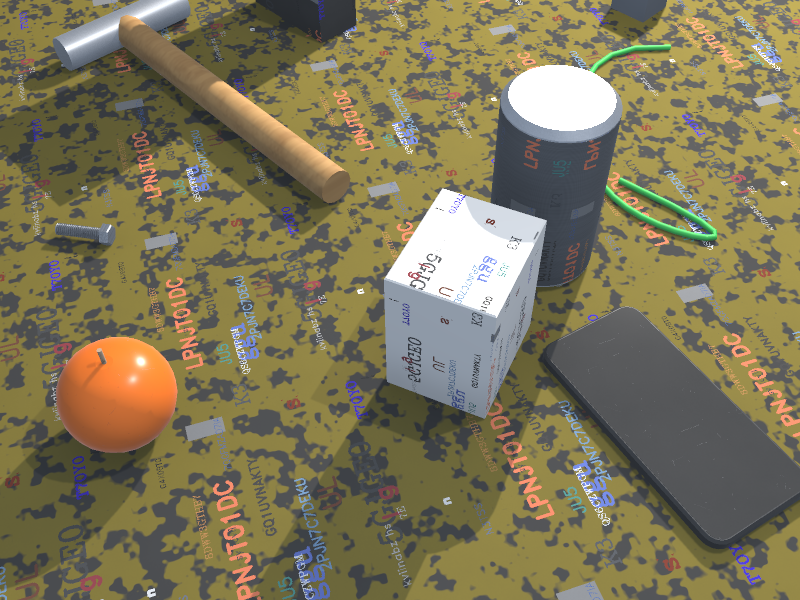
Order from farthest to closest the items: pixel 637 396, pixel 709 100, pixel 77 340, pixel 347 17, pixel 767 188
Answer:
pixel 347 17 > pixel 709 100 > pixel 767 188 > pixel 77 340 > pixel 637 396

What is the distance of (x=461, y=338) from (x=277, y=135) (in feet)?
0.788

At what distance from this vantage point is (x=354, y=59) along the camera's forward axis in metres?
0.726

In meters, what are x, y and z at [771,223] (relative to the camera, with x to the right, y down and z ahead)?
(0.245, -0.050, 0.603)

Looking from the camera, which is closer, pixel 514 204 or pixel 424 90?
pixel 514 204

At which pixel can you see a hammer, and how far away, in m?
[200,87], 0.666 m

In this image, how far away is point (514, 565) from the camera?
449 mm

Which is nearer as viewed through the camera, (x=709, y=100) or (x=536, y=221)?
(x=536, y=221)

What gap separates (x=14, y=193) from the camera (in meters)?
0.626

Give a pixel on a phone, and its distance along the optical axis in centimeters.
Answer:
[675,426], 49.1 centimeters

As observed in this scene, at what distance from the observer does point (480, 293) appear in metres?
0.447

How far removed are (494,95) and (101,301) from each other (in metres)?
0.327

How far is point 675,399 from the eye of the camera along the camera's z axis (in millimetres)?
502

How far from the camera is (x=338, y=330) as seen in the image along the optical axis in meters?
0.546

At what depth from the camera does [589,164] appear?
49.2 cm

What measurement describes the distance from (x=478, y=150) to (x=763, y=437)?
28.1cm

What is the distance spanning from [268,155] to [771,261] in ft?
1.113

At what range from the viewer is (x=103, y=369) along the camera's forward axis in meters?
0.458

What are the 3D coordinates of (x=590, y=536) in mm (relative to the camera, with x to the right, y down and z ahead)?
(96, 119, 459)
